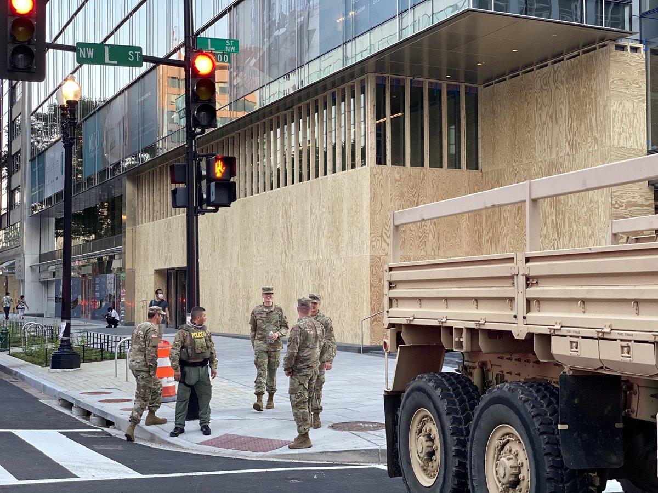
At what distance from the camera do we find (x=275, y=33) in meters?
27.5

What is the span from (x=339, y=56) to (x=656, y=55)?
8375 millimetres

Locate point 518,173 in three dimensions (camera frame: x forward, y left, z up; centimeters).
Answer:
(2405, -531, 204)

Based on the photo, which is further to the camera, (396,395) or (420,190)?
(420,190)

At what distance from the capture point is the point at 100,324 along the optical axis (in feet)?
155

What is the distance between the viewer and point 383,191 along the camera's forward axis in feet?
80.0

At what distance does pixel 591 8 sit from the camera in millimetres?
20562

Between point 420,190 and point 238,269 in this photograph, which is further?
point 238,269

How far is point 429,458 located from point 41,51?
21.9 ft

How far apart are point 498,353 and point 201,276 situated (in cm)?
2964

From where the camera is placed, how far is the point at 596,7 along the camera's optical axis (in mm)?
20672

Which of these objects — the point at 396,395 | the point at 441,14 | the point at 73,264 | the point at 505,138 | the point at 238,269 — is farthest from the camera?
the point at 73,264

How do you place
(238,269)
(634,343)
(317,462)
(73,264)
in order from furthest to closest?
(73,264) > (238,269) > (317,462) > (634,343)

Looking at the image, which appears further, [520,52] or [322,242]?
[322,242]

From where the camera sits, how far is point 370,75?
24516mm

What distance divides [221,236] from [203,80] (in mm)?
21563

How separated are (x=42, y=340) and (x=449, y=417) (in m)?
22.6

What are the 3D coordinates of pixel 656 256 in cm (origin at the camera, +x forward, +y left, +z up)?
(454, -173, -5)

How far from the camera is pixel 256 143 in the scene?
31.5m

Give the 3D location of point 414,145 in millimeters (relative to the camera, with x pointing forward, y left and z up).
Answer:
(25094, -2512, 2945)

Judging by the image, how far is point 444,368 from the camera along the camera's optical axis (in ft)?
62.0

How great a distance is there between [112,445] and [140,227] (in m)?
32.0

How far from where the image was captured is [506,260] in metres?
5.98
